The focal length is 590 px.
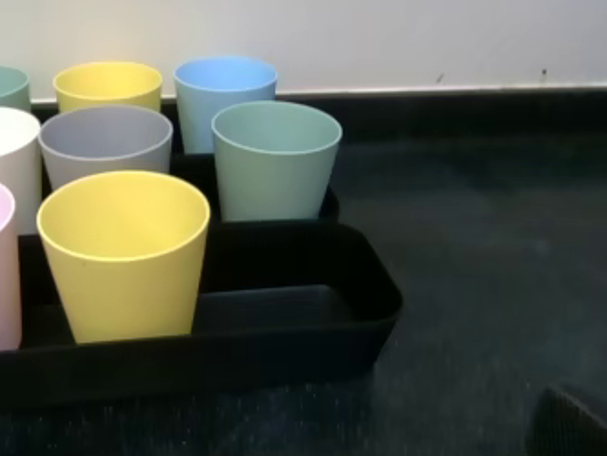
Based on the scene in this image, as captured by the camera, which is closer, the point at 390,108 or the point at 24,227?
the point at 24,227

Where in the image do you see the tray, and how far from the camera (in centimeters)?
(285,307), 34.6 centimeters

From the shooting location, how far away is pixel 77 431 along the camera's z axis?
260mm

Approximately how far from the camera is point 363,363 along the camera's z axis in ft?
1.002

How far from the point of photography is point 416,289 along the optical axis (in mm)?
379

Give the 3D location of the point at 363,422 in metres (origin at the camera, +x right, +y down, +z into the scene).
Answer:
(0.028, 0.092, 0.287)

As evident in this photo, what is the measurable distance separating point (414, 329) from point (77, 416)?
0.620 feet

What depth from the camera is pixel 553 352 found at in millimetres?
344

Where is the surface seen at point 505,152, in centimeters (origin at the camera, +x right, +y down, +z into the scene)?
(17.9, -6.8, 56.2)

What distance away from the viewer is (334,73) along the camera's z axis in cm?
51.1

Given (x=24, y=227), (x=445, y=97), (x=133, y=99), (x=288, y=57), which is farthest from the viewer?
(x=445, y=97)

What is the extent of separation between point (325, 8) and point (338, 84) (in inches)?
2.60

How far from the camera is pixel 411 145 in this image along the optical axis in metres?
0.556

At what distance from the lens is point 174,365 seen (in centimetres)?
26.9

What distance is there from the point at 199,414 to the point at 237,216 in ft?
0.406

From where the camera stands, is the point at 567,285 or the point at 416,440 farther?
the point at 567,285

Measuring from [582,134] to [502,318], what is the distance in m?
0.309

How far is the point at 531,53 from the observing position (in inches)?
21.78
